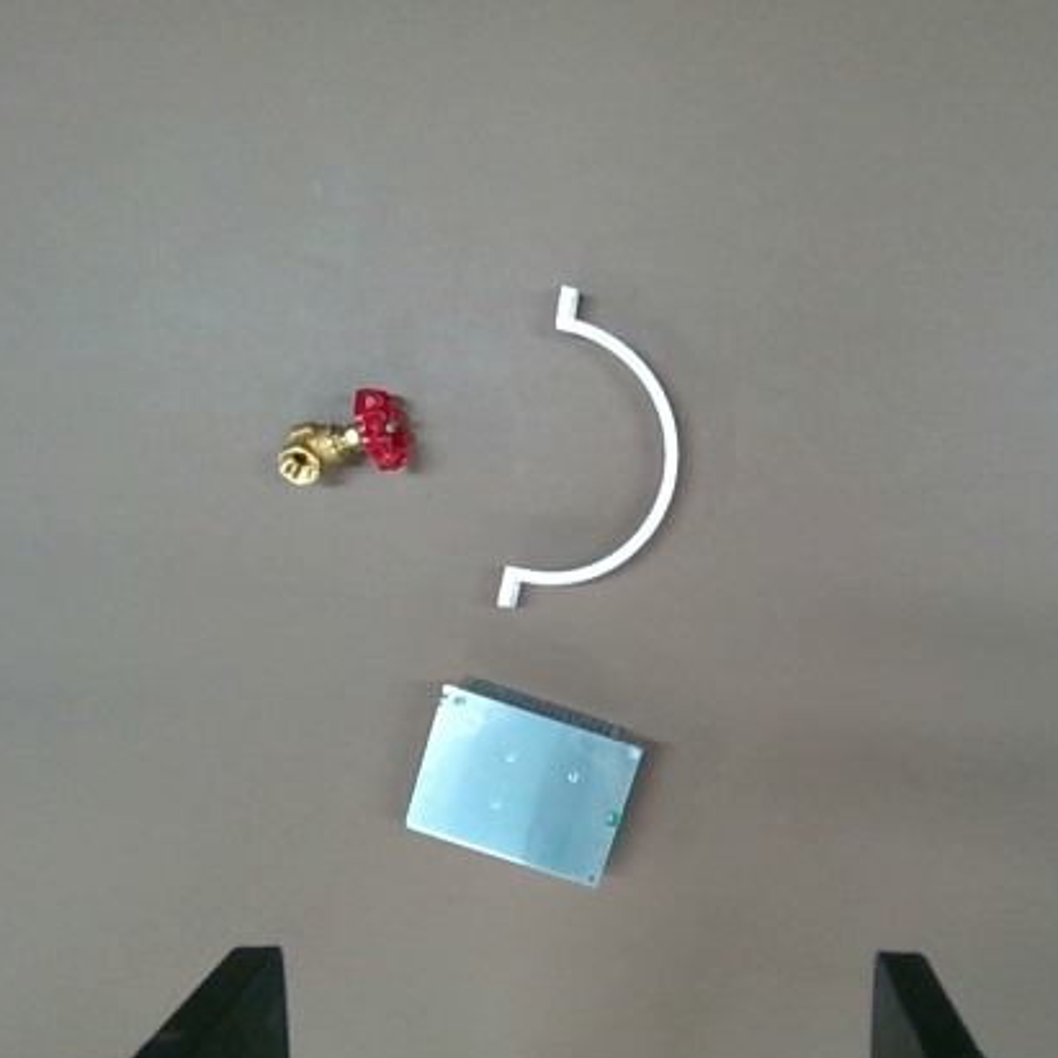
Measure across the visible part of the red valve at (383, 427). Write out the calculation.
Real size ≈ 5.0 cm
Edges: (370, 388), (397, 469)
Size in pixels = √((397 − 370)² + (469 − 388)²) = 85 px
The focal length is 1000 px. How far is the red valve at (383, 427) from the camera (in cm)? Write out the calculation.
Depth = focal length × real size / size in pixels = 1000 × 5.0 / 85 = 58.8 cm
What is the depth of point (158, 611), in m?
0.659
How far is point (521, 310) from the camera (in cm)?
61.6
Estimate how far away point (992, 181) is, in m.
0.591
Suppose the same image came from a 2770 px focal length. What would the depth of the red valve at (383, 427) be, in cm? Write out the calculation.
Depth = focal length × real size / size in pixels = 2770 × 5.0 / 85 = 162.9 cm
